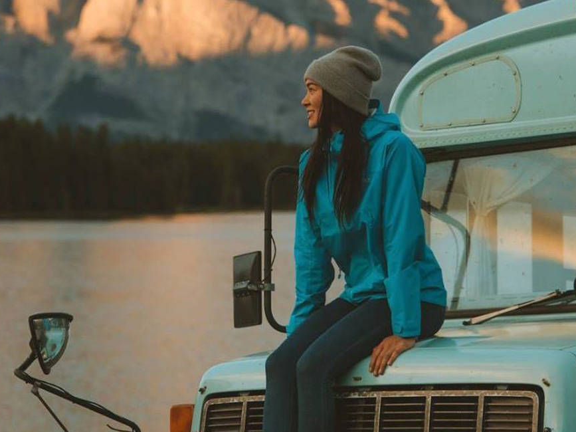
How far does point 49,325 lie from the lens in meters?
5.51

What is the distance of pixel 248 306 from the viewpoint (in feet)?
20.1

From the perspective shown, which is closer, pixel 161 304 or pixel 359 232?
pixel 359 232

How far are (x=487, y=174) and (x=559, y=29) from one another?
0.59m

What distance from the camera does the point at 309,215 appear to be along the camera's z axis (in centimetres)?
569

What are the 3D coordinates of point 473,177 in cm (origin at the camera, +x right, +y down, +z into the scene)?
(66, -14, 669)

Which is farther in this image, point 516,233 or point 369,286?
point 516,233

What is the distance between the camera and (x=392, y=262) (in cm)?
528

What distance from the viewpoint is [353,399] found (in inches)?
205

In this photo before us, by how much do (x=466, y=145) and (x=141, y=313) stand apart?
45645 mm

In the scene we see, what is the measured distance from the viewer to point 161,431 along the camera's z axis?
25388 mm

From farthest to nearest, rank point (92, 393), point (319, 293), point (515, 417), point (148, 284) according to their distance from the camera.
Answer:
1. point (148, 284)
2. point (92, 393)
3. point (319, 293)
4. point (515, 417)

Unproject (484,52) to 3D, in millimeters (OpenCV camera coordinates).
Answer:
(690, -575, 6625)

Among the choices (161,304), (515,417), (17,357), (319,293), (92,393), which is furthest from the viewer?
(161,304)

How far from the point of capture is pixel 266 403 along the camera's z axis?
5237 mm

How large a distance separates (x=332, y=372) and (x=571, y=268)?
1.42m

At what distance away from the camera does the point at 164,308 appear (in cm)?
5433

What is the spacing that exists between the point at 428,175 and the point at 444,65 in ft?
1.31

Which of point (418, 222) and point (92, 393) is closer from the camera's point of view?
point (418, 222)

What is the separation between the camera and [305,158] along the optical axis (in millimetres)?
5716

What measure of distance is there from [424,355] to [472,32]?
188 centimetres

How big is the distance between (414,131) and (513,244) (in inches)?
22.6

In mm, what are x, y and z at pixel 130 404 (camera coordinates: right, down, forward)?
(-2469, 2954, 29606)
